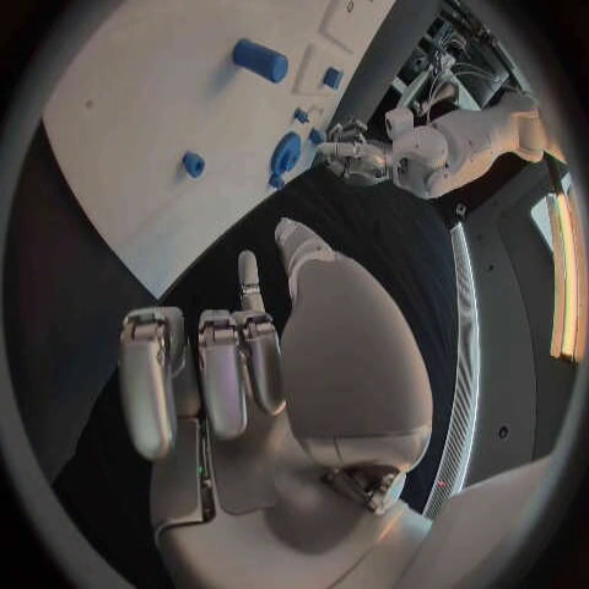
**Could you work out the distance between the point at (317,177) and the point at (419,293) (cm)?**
Estimated: 92.0 centimetres.

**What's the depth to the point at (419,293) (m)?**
The depth is 0.935 metres.

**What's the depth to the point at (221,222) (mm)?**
Around 214 millimetres.

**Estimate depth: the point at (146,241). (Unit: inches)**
It's 4.3 inches away.

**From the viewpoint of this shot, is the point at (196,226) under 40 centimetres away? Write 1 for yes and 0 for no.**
1

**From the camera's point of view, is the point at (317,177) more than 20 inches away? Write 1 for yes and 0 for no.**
1

